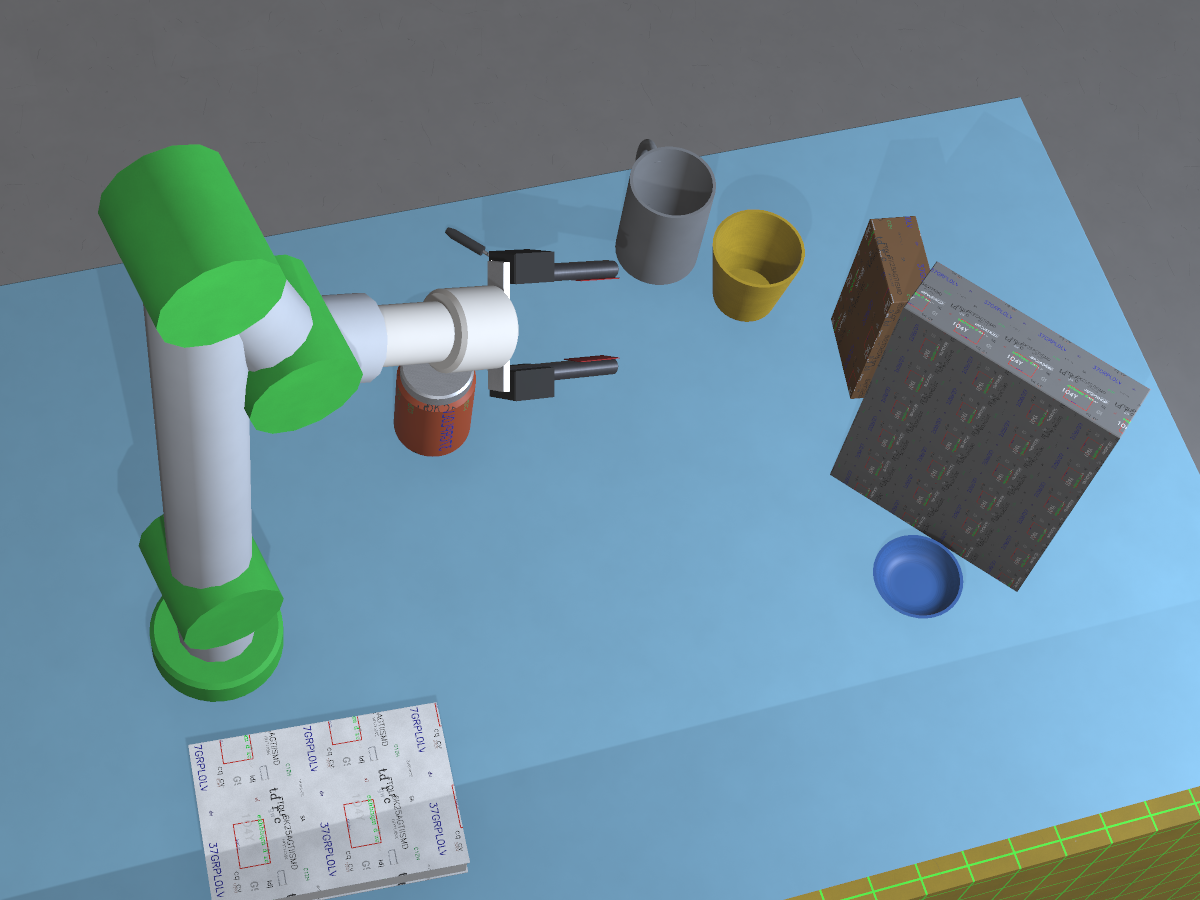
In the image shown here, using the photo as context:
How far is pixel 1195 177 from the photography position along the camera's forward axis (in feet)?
10.013

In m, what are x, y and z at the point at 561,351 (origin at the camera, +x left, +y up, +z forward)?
(0.037, 0.094, 2.077)

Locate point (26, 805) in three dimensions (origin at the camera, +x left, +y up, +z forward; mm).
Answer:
(476, -295, 1808)

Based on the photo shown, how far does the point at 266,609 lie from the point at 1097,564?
78.1 cm

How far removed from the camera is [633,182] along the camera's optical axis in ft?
6.807

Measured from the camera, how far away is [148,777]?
6.008 feet

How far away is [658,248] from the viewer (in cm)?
207.1

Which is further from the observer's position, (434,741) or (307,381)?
(434,741)

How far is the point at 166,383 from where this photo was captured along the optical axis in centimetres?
145.4

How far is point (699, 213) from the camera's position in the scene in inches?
80.04

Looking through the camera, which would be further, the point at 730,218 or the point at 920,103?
the point at 920,103

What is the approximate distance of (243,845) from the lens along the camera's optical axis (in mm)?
1785

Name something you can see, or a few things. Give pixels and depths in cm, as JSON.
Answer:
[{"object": "cup", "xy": [754, 263], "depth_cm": 213.3}, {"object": "mug", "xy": [658, 235], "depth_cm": 205.2}]

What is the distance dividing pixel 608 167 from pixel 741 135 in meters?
0.197

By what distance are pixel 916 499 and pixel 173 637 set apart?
2.217 feet

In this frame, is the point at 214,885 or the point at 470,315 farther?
the point at 214,885

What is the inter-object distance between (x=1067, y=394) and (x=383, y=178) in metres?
1.350

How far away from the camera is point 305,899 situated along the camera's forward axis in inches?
70.53
